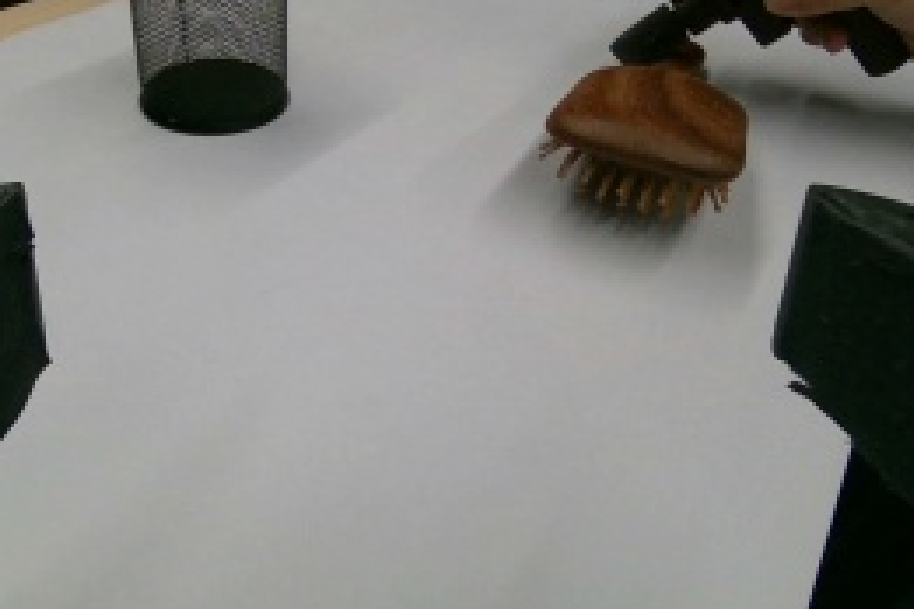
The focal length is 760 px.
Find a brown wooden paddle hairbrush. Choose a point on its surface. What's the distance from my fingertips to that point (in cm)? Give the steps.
Where the fingertips would meet: at (428, 223), depth ≈ 11.2 cm
Brown wooden paddle hairbrush: at (646, 127), depth ≈ 33.2 cm
Forward = object depth - fingertip depth = 33.2 - 11.2 = 22.0 cm
Right of the fingertips ≈ 11.5 cm
Down from the fingertips ≈ -3.8 cm
Total distance = sqrt(forward^2 + right^2 + down^2) = sqrt(22.0^2 + 11.5^2 + (-3.8)^2) = 25.1 cm
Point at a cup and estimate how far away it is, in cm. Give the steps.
Position in the image: (208, 78)
Edges: (131, 17), (285, 17)
Span in the image = 285 - 131 = 154 px
Actual span ≈ 7.6 cm
Distance = focal length * actual span / span in the image = 760 * 7.6 / 154 = 37.5 cm
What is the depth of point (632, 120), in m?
0.336
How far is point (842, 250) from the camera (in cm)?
8.2
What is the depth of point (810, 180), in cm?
39.2
